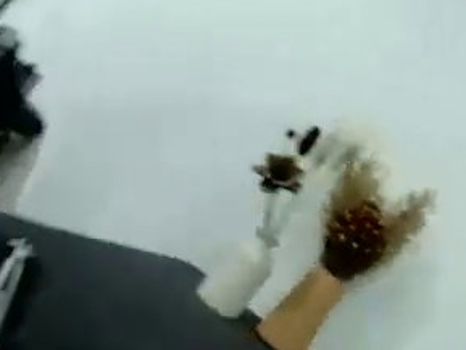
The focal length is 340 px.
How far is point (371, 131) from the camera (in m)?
0.695
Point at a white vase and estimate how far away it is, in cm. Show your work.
Pixel: (234, 284)
Edge pixels: (225, 261), (257, 293)
Size in the image = sqrt((257 - 225)**2 + (293 - 261)**2) = 45 px
Actual size ~ 6.8 cm
Depth = focal length * actual size / size in the image = 340 * 6.8 / 45 = 51.4 cm
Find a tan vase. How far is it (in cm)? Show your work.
Pixel: (291, 326)
Edge pixels: (286, 295), (320, 327)
Size in the image = sqrt((320 - 286)**2 + (327 - 295)**2) = 47 px
Actual size ~ 7.1 cm
Depth = focal length * actual size / size in the image = 340 * 7.1 / 47 = 51.4 cm
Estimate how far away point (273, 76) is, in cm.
75.8
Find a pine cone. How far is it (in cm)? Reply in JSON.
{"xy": [355, 233], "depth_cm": 48.1}
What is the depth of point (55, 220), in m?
0.760
